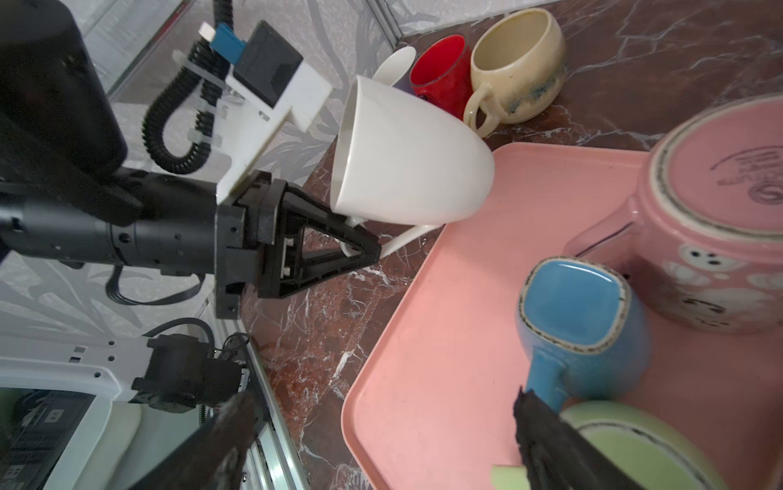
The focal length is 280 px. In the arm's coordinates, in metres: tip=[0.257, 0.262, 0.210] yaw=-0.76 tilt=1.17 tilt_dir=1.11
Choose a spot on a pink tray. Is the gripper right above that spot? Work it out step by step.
Pink tray: pixel (428, 421)
Where the gripper would land: (515, 430)
Offset right in the image ≈ -0.080 m
Offset up in the image ≈ 0.011 m
Image right, in the arm's axes = (cos(yaw), sin(yaw)) = (cos(-0.76), sin(-0.76)) = (0.725, -0.689)
Image up, in the arm's axes = (-sin(yaw), cos(yaw)) = (0.689, 0.725)
Move = offset right * image right + offset up * image up = -0.080 * (0.725, -0.689) + 0.011 * (0.689, 0.725) = (-0.050, 0.063) m
New position = tip + move = (0.257, 0.262) + (-0.050, 0.063) = (0.207, 0.325) m
Length of the move = sqrt((-0.050)^2 + 0.063^2) = 0.080 m
Lined up (within 0.02 m)? 0.080 >= 0.02, so no
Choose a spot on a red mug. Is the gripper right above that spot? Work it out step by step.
Red mug: pixel (441, 85)
Where the gripper would land: (515, 430)
Offset right in the image ≈ 0.024 m (measured in the arm's xy plane; from this camera angle, the point appears left of the landing spot)
Offset up in the image ≈ 0.362 m
Image right, in the arm's axes = (cos(yaw), sin(yaw)) = (cos(-0.76), sin(-0.76)) = (0.725, -0.689)
Image up, in the arm's axes = (-sin(yaw), cos(yaw)) = (0.689, 0.725)
Move = offset right * image right + offset up * image up = 0.024 * (0.725, -0.689) + 0.362 * (0.689, 0.725) = (0.267, 0.246) m
New position = tip + move = (0.257, 0.262) + (0.267, 0.246) = (0.524, 0.508) m
Length of the move = sqrt(0.267^2 + 0.246^2) = 0.363 m
Lined up (within 0.02 m)? 0.363 >= 0.02, so no
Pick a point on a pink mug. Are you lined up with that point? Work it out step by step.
Pink mug: pixel (691, 239)
Where the gripper would land: (515, 430)
Offset right in the image ≈ 0.123 m
Offset up in the image ≈ 0.065 m
Image right, in the arm's axes = (cos(yaw), sin(yaw)) = (cos(-0.76), sin(-0.76)) = (0.725, -0.689)
Image up, in the arm's axes = (-sin(yaw), cos(yaw)) = (0.689, 0.725)
Move = offset right * image right + offset up * image up = 0.123 * (0.725, -0.689) + 0.065 * (0.689, 0.725) = (0.134, -0.038) m
New position = tip + move = (0.257, 0.262) + (0.134, -0.038) = (0.391, 0.224) m
Length of the move = sqrt(0.134^2 + (-0.038)^2) = 0.139 m
Lined up (within 0.02 m)? 0.139 >= 0.02, so no
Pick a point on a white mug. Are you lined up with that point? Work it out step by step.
White mug: pixel (414, 165)
Where the gripper would land: (515, 430)
Offset right in the image ≈ 0.016 m (measured in the arm's xy plane; from this camera angle, the point appears left of the landing spot)
Offset up in the image ≈ 0.120 m
Image right, in the arm's axes = (cos(yaw), sin(yaw)) = (cos(-0.76), sin(-0.76)) = (0.725, -0.689)
Image up, in the arm's axes = (-sin(yaw), cos(yaw)) = (0.689, 0.725)
Move = offset right * image right + offset up * image up = 0.016 * (0.725, -0.689) + 0.120 * (0.689, 0.725) = (0.094, 0.076) m
New position = tip + move = (0.257, 0.262) + (0.094, 0.076) = (0.351, 0.338) m
Length of the move = sqrt(0.094^2 + 0.076^2) = 0.121 m
Lined up (within 0.02 m)? 0.121 >= 0.02, so no
